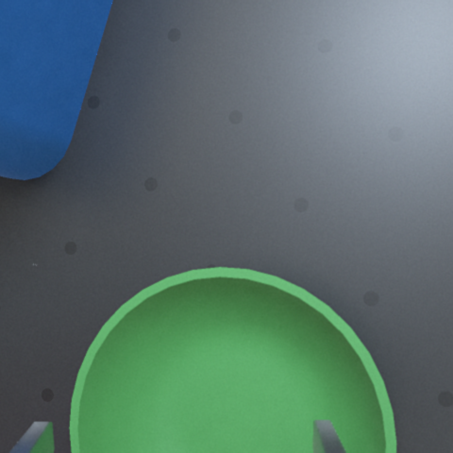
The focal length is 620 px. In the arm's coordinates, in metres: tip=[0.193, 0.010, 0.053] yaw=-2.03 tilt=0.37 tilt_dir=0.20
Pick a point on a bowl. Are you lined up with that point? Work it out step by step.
Bowl: at (226, 372)
Where the gripper would land: (259, 366)
Error right in the image ≈ -0.011 m
Error up in the image ≈ -0.002 m
Image right, in the arm's axes = (cos(yaw), sin(yaw)) = (cos(-2.03), sin(-2.03)) = (-0.443, -0.896)
Image up, in the arm's axes = (-sin(yaw), cos(yaw)) = (0.896, -0.443)
Move = error right × image right + error up × image up = -0.011 × (-0.443, -0.896) + (-0.002) × (0.896, -0.443) = (0.003, 0.011) m
Target = tip + move = (0.193, 0.010) + (0.003, 0.011) = (0.196, 0.021) m
Distance to move = √(0.003² + 0.011²) = 0.011 m
Lined up (within 0.02 m)? 0.011 < 0.02, so yes
